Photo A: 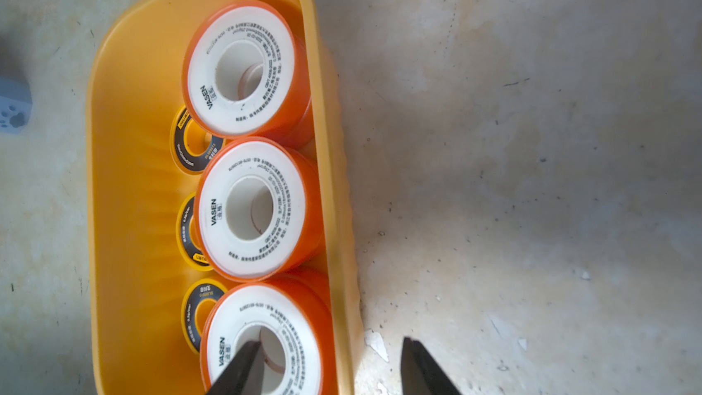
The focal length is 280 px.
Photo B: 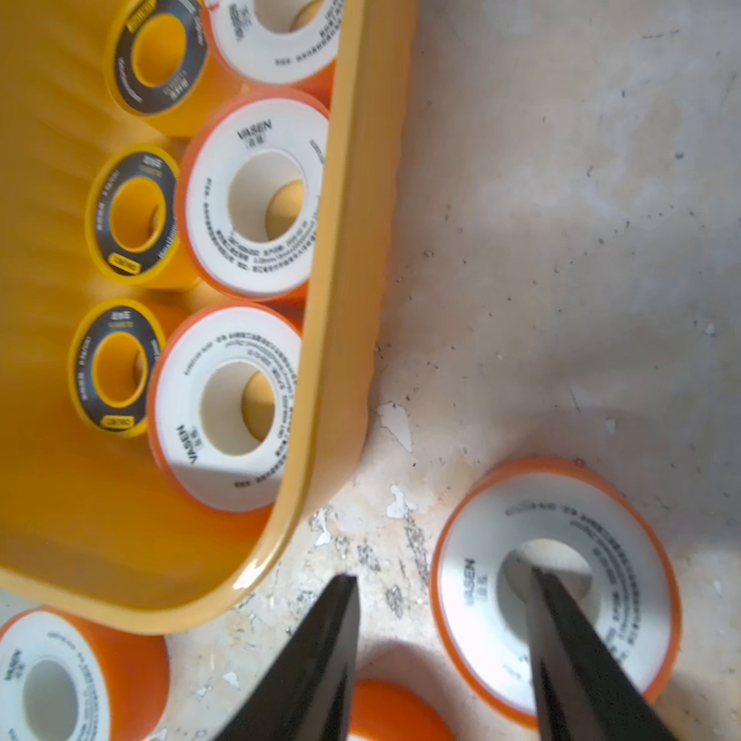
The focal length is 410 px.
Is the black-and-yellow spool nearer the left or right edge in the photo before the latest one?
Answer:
Left
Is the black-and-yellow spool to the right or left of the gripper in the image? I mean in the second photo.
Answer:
Left
